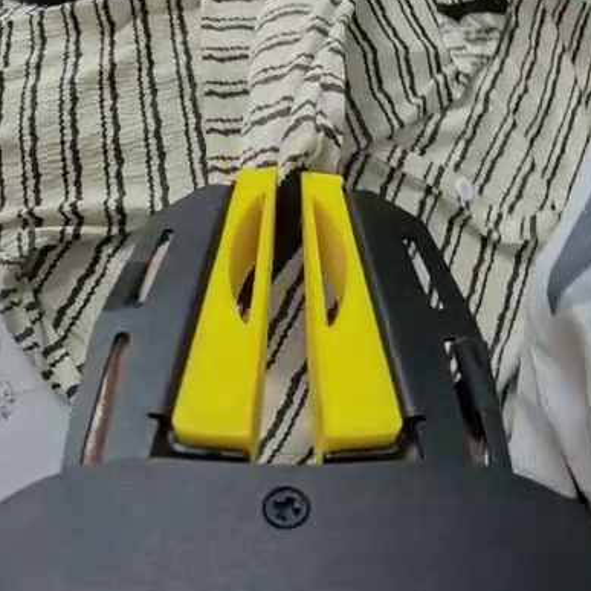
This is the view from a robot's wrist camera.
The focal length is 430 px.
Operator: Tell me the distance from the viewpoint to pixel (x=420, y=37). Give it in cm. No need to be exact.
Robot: 31
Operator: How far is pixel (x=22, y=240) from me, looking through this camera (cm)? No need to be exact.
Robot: 24
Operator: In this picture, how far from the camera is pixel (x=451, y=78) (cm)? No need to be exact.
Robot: 31
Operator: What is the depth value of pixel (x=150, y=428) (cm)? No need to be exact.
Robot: 7
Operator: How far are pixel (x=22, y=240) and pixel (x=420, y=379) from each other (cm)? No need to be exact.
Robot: 26
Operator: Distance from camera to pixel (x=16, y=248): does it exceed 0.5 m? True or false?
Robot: False.
